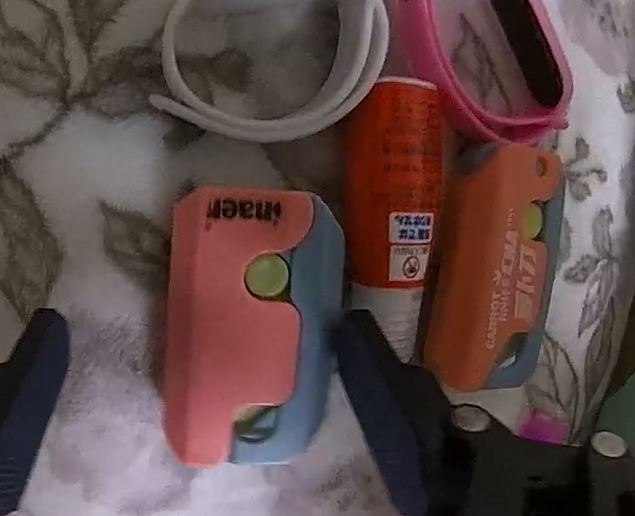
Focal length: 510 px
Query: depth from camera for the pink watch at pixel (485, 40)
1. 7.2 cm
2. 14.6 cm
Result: 2.
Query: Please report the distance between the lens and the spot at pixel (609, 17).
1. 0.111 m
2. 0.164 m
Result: 2.
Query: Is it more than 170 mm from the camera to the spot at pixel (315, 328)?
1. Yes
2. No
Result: 2.
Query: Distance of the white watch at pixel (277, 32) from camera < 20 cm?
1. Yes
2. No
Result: 1.
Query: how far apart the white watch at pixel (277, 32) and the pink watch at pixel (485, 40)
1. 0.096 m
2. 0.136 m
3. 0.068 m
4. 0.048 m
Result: 3.
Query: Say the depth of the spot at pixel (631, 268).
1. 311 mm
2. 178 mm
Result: 2.
